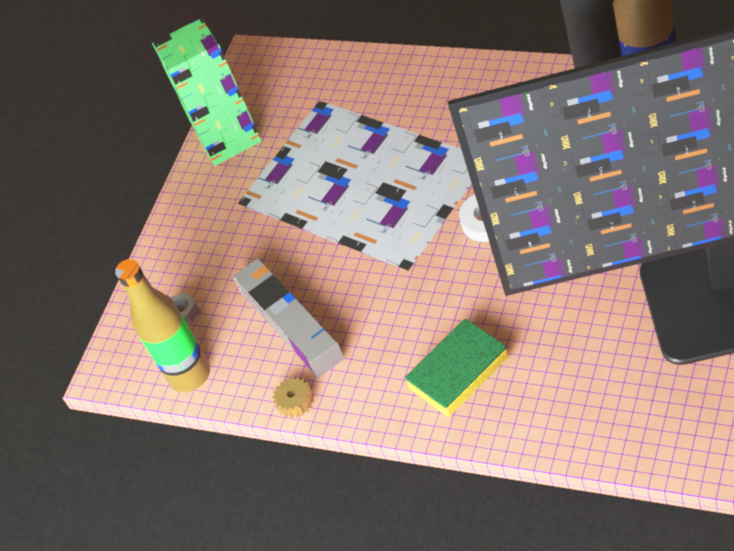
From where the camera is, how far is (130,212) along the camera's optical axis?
3227 mm

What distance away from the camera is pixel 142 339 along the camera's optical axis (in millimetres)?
2070

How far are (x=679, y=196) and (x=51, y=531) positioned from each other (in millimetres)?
1407

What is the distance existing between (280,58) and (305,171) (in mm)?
241

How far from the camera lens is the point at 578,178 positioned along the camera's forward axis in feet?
6.00

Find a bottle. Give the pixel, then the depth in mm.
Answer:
(163, 331), 2050 mm

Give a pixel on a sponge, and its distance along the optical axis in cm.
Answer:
(457, 366), 204.2 cm

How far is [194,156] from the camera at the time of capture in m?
2.41

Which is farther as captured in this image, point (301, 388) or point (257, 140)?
point (257, 140)

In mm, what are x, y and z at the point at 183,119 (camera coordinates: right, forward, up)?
(-375, 3347, 317)

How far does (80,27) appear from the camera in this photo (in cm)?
360.0

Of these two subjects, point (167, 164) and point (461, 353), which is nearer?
point (461, 353)

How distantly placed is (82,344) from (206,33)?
971 mm

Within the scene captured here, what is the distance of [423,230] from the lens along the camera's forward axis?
221.9 cm

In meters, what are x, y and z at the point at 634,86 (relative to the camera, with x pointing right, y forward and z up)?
(0.281, 1.725, 0.198)

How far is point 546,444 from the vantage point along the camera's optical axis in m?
1.97

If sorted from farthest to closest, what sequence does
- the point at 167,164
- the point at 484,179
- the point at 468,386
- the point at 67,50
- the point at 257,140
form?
the point at 67,50 > the point at 167,164 > the point at 257,140 > the point at 468,386 > the point at 484,179

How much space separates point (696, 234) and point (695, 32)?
1.31 meters

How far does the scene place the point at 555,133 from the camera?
5.796 feet
